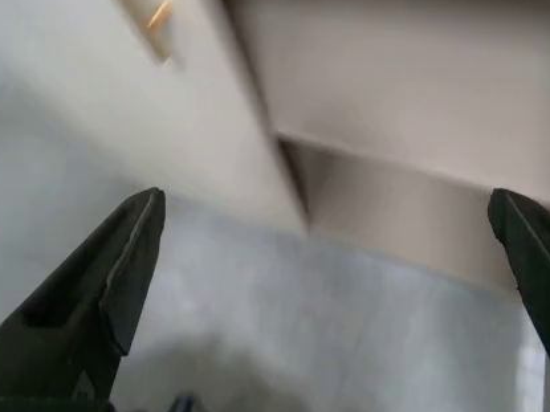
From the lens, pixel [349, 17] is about 20.8 in away.
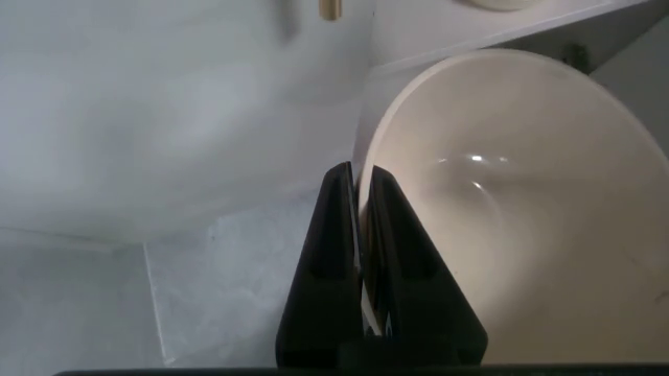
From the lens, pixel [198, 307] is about 25.7 in away.
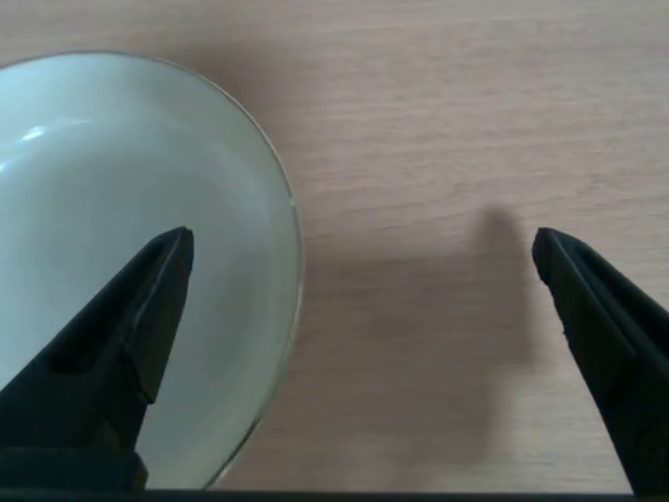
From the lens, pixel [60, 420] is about 2.6 in away.
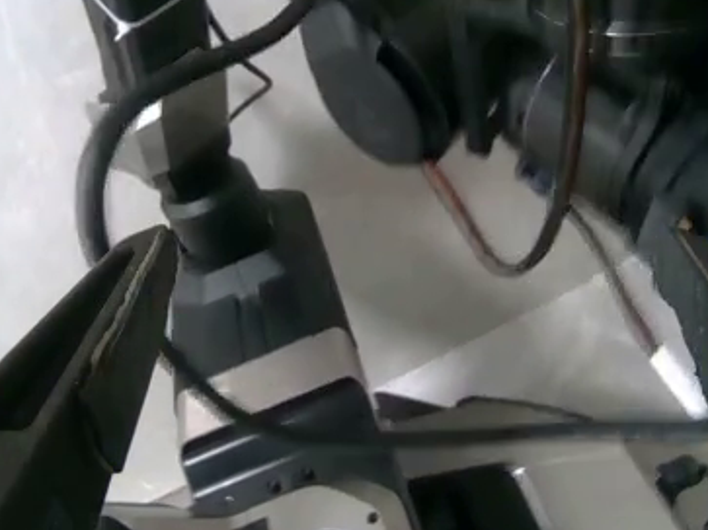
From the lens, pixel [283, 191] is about 32.7 in away.
